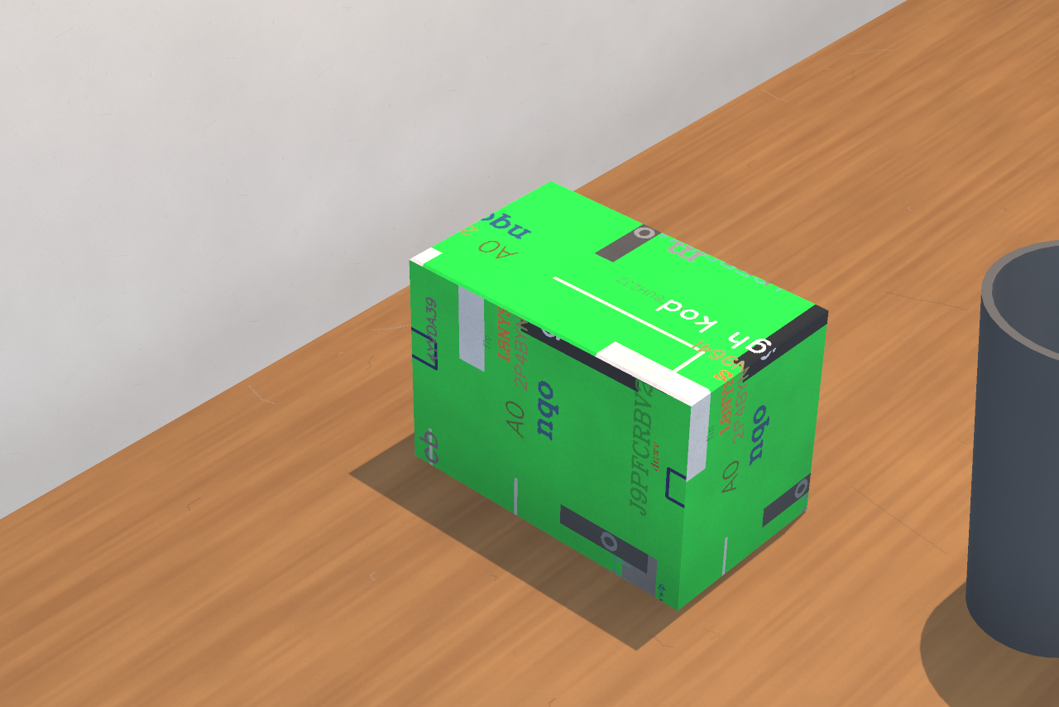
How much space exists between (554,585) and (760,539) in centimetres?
6.9

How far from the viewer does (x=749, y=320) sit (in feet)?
2.070

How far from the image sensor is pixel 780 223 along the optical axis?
83.1 centimetres

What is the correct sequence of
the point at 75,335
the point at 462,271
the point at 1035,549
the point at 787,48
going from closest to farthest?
the point at 1035,549 → the point at 462,271 → the point at 75,335 → the point at 787,48

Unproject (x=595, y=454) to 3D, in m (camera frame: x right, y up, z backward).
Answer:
(0.020, -0.031, -0.636)

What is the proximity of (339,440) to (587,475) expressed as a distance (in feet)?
0.355

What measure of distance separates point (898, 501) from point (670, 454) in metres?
0.113

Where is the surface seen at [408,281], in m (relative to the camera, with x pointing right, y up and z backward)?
(-0.049, 0.030, -0.844)

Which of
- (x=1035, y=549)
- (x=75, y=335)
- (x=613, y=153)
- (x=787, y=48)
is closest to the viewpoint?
(x=1035, y=549)

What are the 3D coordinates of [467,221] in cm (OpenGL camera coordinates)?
(-2.6, 5.5, -85.8)

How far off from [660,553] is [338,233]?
0.227 m

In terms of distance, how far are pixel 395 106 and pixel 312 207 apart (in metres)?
0.052

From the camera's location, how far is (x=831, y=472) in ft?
2.296

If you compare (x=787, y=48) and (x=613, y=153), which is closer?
(x=613, y=153)

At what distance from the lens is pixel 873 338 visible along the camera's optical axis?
2.511 ft

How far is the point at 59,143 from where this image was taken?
2.214 ft

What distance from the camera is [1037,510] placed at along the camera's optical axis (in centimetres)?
59.3

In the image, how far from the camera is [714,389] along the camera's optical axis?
60.3 cm

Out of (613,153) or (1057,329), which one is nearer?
(1057,329)

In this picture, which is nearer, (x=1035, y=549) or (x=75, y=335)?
(x=1035, y=549)

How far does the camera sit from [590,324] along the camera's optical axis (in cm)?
62.9

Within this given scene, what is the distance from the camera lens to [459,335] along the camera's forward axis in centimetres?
65.8

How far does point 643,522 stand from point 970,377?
0.172 m
